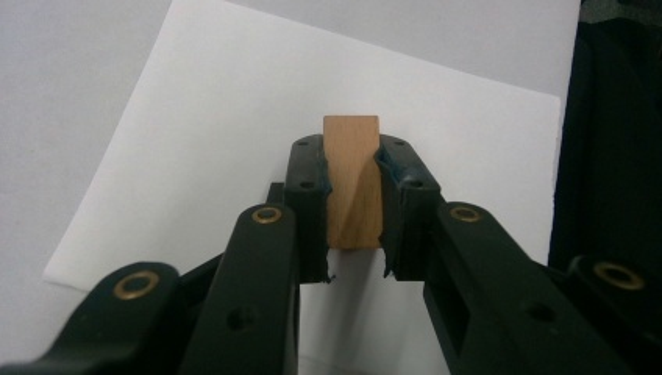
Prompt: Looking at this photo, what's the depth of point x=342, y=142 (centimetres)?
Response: 9.8cm

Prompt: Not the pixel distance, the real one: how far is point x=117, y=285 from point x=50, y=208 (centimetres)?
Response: 6.9cm

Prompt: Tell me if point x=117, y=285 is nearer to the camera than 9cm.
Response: Yep

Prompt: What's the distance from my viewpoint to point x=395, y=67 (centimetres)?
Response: 12.1cm

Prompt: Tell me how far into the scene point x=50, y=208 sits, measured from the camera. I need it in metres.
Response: 0.106m

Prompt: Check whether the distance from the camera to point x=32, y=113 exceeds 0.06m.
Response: Yep

